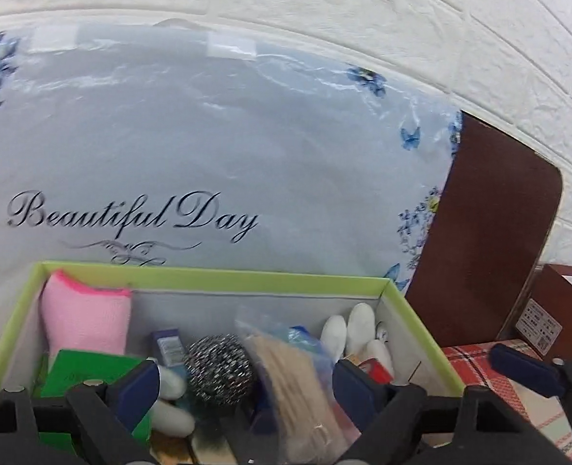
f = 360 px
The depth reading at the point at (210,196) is 23.3 cm.
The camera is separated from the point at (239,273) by 25.8 cm.
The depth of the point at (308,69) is 21.6 cm.
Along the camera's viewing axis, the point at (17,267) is 20.8 cm out.
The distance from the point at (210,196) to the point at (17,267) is 15.4 cm.
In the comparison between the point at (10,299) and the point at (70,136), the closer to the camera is the point at (70,136).
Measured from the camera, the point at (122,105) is 19.1 cm away.
